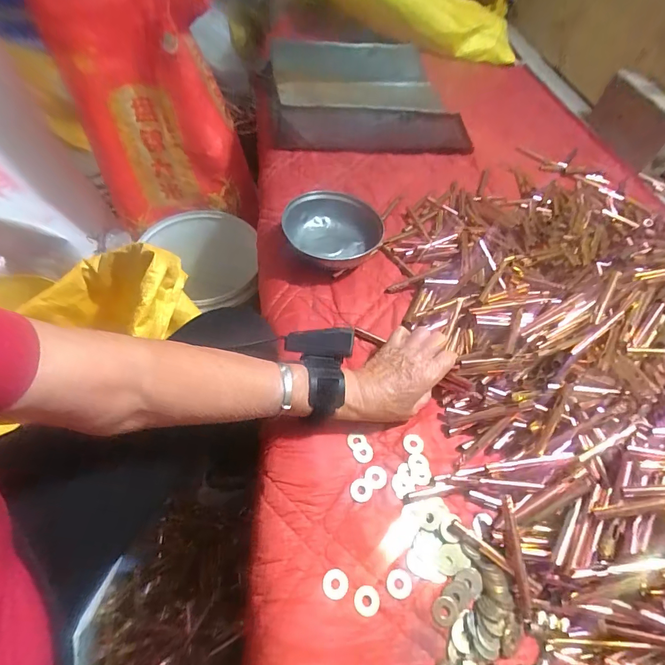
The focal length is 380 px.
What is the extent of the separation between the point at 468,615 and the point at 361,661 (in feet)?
0.326

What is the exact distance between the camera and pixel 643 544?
332mm

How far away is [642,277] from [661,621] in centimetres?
38.9

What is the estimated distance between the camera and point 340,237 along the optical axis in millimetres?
594

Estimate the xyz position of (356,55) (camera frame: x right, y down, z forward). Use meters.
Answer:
(0.053, -0.599, 0.827)

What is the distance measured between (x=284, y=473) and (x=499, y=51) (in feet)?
4.111

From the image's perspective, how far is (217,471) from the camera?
68.7 cm

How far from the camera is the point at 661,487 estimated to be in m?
0.343

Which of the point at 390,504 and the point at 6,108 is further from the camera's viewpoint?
the point at 6,108

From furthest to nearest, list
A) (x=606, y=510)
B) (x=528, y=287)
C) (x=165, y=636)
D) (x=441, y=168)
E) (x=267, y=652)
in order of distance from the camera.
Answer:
(x=441, y=168)
(x=165, y=636)
(x=528, y=287)
(x=606, y=510)
(x=267, y=652)

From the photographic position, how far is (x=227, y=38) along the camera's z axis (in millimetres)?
1936

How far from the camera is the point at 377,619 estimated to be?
0.327 metres

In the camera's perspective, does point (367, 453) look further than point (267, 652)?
Yes

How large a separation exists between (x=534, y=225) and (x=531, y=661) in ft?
1.872

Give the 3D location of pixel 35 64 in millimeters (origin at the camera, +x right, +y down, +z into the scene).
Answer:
(-1029, -926, 1322)

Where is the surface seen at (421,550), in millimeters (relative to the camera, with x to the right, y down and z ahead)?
(84, 206, 361)

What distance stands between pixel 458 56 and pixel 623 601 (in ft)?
4.357

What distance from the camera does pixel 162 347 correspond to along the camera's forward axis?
342 mm

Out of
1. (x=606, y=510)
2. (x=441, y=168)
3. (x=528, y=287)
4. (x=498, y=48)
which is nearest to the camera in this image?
(x=606, y=510)

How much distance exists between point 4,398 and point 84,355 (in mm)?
52

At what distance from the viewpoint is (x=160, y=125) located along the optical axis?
75.6 centimetres

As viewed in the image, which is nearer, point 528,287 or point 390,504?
point 390,504

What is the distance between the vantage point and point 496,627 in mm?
325
